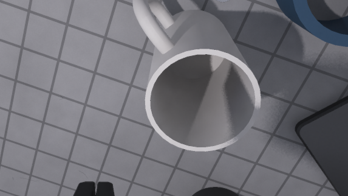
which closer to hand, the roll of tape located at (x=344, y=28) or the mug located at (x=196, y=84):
the mug
